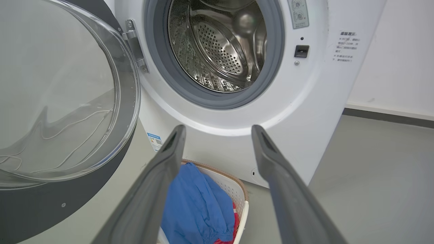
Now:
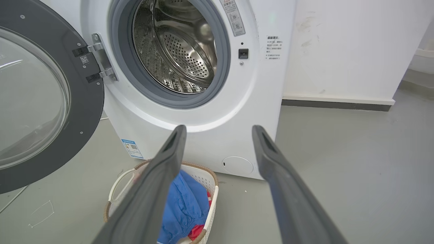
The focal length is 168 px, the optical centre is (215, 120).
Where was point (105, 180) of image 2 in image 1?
[127, 172]
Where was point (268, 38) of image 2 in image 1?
[341, 33]
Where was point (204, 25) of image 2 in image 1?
[245, 15]
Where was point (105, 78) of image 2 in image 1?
[136, 69]
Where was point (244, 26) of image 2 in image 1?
[308, 17]
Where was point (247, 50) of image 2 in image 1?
[307, 47]
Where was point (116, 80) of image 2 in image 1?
[147, 71]
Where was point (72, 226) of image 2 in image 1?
[92, 216]
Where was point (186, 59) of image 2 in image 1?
[219, 53]
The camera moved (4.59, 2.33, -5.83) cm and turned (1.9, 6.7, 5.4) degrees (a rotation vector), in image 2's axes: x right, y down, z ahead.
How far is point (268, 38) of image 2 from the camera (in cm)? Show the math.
Match in image 1: (341, 33)
Lens distortion: too large to triangulate
Estimated depth ≈ 33.9 cm
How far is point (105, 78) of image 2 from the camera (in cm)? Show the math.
Match in image 1: (136, 69)
Lens distortion: small
Corrected for the turn = (136, 69) rotated by (-1.9, -6.7, -5.4) degrees = (107, 81)
Disparity in y = 81 - 78 = 3 px, too small to triangulate
Estimated depth ≈ 53.3 cm
